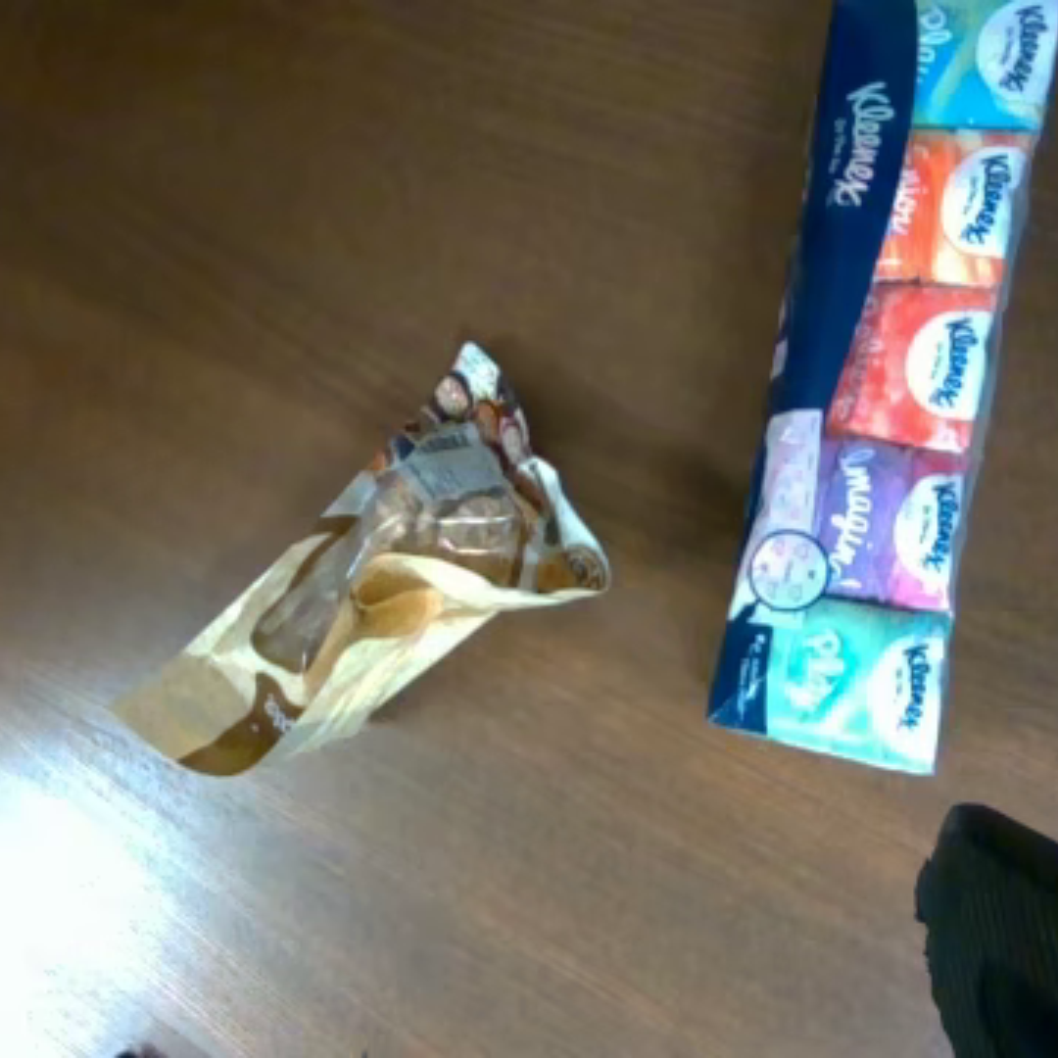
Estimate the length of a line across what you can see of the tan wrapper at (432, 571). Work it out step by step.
True size: about 17.7 cm
Endpoints: (233, 774), (540, 462)
Size in pixels = sqrt((540 - 233)^2 + (774 - 462)^2) = 438 px
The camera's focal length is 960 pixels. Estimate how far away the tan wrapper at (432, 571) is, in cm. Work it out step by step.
Distance = focal length * true size / size in pixels = 960 * 17.7 / 438 = 38.8 cm
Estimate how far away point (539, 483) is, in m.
0.37
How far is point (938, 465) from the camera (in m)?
0.31
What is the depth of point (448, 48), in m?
0.45
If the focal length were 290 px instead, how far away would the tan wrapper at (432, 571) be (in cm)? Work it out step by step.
Distance = focal length * true size / size in pixels = 290 * 17.7 / 438 = 11.7 cm
